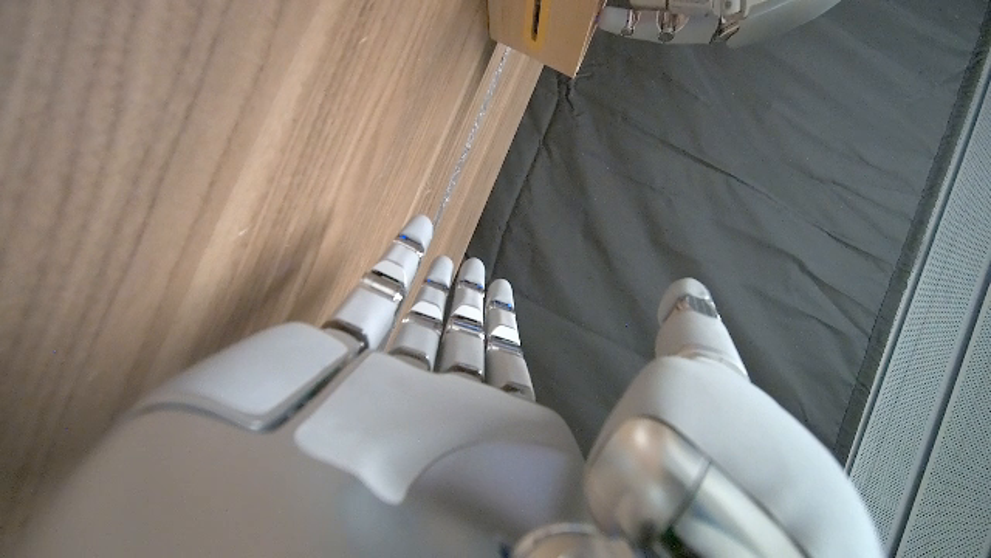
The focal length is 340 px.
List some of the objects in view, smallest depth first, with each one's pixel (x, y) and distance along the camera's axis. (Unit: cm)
wooden panel: [180, 182], 11.2 cm
dark gray fabric sheet: [787, 175], 66.9 cm

